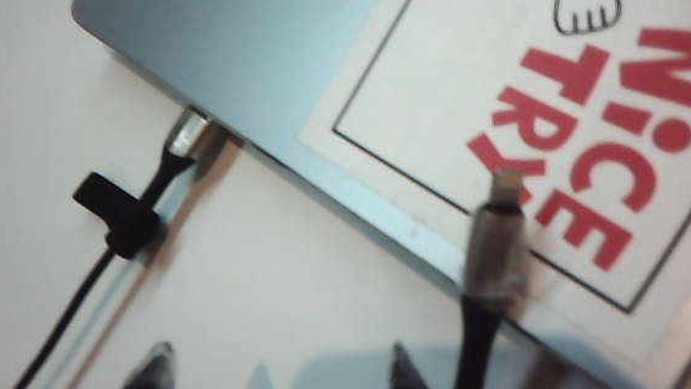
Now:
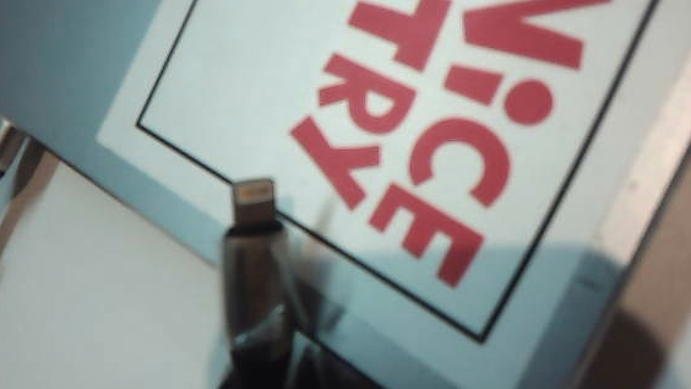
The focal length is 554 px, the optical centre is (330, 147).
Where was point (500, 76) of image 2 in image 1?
[649, 114]
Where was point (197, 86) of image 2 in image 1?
[386, 105]
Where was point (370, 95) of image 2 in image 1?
[538, 120]
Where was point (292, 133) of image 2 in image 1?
[468, 145]
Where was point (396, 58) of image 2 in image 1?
[561, 93]
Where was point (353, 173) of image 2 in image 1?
[521, 179]
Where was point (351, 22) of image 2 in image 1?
[522, 63]
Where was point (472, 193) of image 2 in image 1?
[623, 201]
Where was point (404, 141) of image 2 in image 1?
[567, 157]
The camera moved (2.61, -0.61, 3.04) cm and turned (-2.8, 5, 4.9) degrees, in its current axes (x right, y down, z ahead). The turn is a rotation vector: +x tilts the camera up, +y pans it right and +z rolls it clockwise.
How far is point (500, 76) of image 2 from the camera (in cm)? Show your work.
In image 1: (649, 114)
Lens distortion: small
With the camera's turn undone = (649, 114) rotated by (2.8, -5, -4.9) degrees = (584, 65)
Parallax in x = 584 - 500 = 84 px
Pixels from centre = 584 - 330 = 254 px
Depth = (focal length * move right - pixels from centre * move ahead) / parallax = (554 * 2.61 - 254 * 3.04) / 84 = (1445.94 - 772.16) / 84 = 673.78 / 84 = 8.0 cm
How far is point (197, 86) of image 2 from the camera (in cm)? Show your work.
In image 1: (386, 105)
Lens distortion: small
With the camera's turn undone = (386, 105) rotated by (2.8, -5, -4.9) degrees = (333, 75)
Parallax in x = 333 - 197 = 136 px
Pixels from centre = 333 - 330 = 3 px
Depth = (focal length * move right - pixels from centre * move ahead) / parallax = (554 * 2.61 - 3 * 3.04) / 136 = (1445.94 - 9.12) / 136 = 1436.82 / 136 = 10.6 cm
